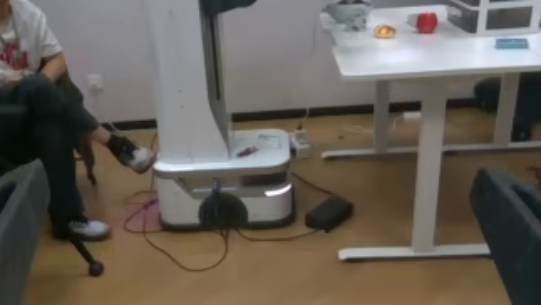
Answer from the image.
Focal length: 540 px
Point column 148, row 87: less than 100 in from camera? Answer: Nope.
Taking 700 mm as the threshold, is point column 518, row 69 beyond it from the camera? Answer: Yep.
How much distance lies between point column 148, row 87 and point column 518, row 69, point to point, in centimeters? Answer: 235.9 cm.
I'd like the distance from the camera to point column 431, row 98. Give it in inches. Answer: 70.1 in.
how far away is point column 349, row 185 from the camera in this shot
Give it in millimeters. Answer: 2580 mm.
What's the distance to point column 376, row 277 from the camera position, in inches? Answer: 75.4 in.
